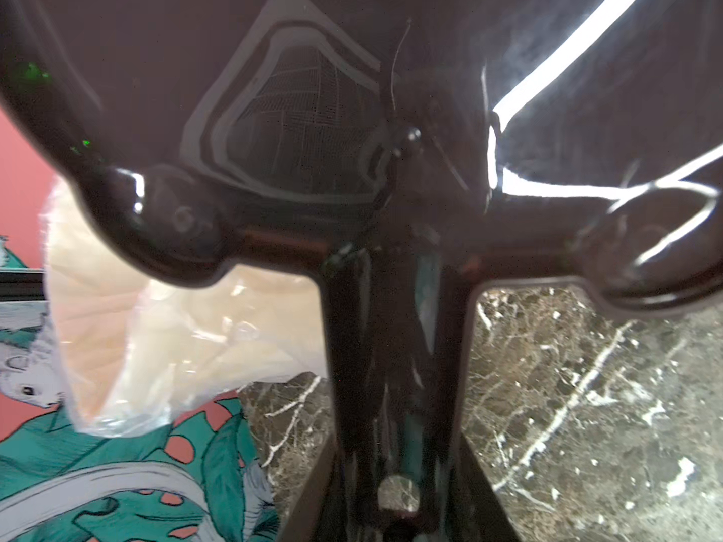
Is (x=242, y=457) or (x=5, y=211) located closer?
(x=5, y=211)

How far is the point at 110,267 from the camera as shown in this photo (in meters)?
0.343

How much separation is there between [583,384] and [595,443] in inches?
1.76

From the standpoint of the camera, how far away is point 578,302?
28.1cm

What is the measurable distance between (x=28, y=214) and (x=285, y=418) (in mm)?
453

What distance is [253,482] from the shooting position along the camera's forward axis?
599 millimetres

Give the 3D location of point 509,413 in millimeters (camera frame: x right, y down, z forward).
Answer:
(143, 128, 317)

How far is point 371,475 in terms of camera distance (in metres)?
0.074

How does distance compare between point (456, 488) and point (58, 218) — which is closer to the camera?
point (456, 488)

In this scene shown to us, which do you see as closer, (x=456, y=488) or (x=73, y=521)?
(x=456, y=488)

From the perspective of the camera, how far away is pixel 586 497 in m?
0.275

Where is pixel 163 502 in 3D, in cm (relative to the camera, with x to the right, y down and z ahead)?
(-27.0, 29.9, 51.4)

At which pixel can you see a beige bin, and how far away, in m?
[158, 330], 0.192 m

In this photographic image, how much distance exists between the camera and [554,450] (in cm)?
29.1

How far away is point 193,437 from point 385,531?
0.624 metres

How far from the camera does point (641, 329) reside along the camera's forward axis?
0.252 metres

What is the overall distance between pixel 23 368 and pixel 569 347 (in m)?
0.690

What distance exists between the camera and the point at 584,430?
10.90 inches

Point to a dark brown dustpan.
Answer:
(393, 96)
